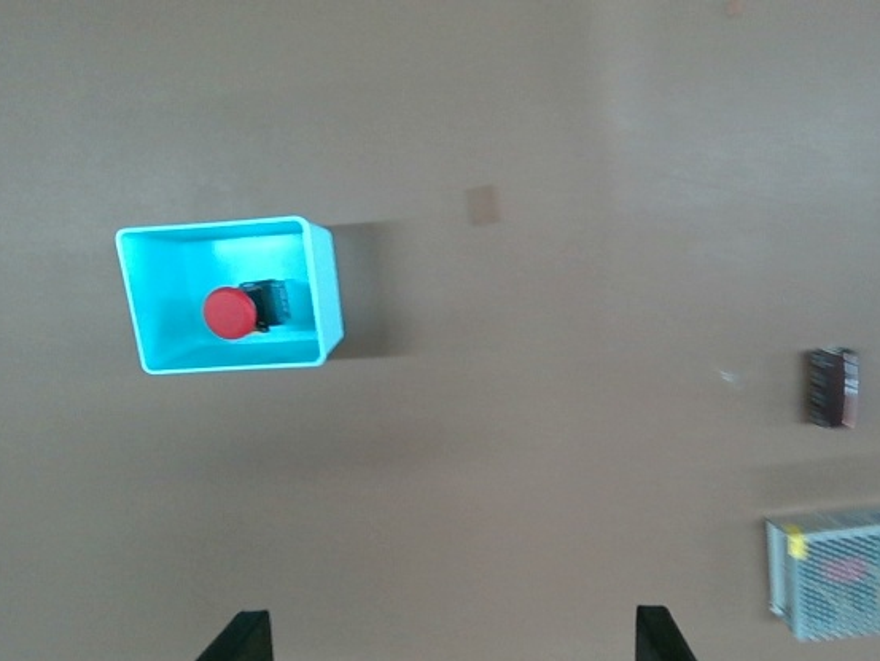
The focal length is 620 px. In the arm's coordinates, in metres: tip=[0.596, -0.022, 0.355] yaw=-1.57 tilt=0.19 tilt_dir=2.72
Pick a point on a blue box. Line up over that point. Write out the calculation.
Blue box: at (175, 266)
Going straight down, the gripper lands at: (517, 352)
Gap right in the image ≈ -0.278 m
Gap up in the image ≈ 0.076 m
Image right, in the arm's axes = (cos(yaw), sin(yaw)) = (cos(-1.57), sin(-1.57)) = (0.001, -1.000)
Image up, in the arm's axes = (-sin(yaw), cos(yaw)) = (1.000, 0.001)
Move = gap right × image right + gap up × image up = -0.278 × (0.001, -1.000) + 0.076 × (1.000, 0.001) = (0.076, 0.278) m
Goal = tip + move = (0.596, -0.022) + (0.076, 0.278) = (0.672, 0.256) m
Length of the move = √(0.076² + 0.278²) = 0.288 m
Already lined up (within 0.02 m)? 0.288 ≥ 0.02, so no
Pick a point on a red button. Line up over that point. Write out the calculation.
Red button: at (231, 314)
Going straight down, the gripper lands at: (517, 352)
Gap right in the image ≈ -0.204 m
Gap up in the image ≈ 0.044 m
Image right, in the arm's axes = (cos(yaw), sin(yaw)) = (cos(-1.57), sin(-1.57)) = (0.001, -1.000)
Image up, in the arm's axes = (-sin(yaw), cos(yaw)) = (1.000, 0.001)
Move = gap right × image right + gap up × image up = -0.204 × (0.001, -1.000) + 0.044 × (1.000, 0.001) = (0.044, 0.204) m
Goal = tip + move = (0.596, -0.022) + (0.044, 0.204) = (0.640, 0.182) m
Length of the move = √(0.044² + 0.204²) = 0.209 m
Already lined up (within 0.02 m)? 0.209 ≥ 0.02, so no
